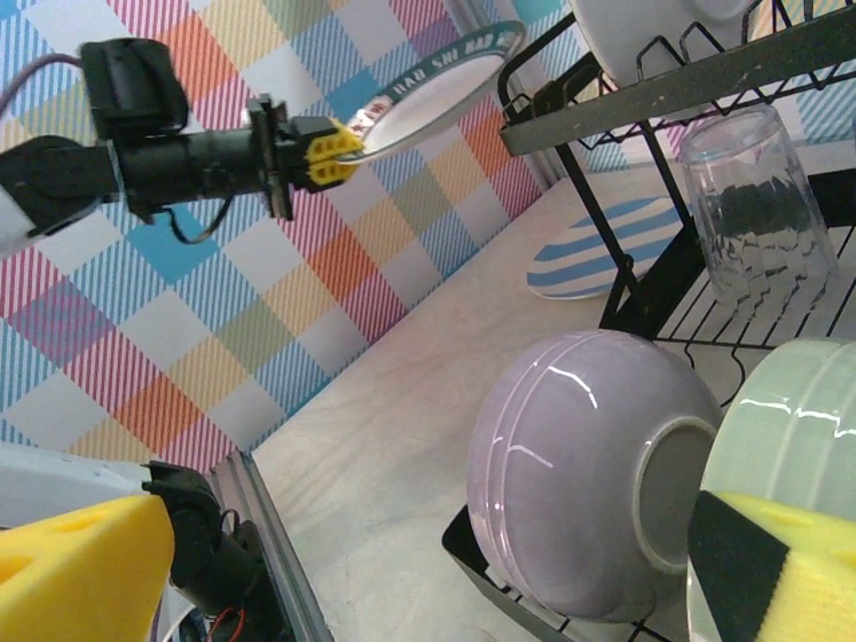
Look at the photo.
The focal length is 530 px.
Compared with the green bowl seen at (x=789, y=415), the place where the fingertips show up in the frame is lower.
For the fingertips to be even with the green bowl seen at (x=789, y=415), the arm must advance 0.071 m.
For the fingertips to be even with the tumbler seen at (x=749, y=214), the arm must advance 0.284 m.
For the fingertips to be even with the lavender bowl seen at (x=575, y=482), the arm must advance 0.107 m.
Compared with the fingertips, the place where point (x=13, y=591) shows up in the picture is lower.
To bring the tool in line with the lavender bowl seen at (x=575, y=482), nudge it right.
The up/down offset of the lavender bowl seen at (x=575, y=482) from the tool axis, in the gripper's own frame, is 0.091 m down.
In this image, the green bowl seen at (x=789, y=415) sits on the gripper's right.
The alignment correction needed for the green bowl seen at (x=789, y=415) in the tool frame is 0.117 m to the right and 0.029 m down.
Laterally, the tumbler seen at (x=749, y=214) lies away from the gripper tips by 0.220 m to the right.
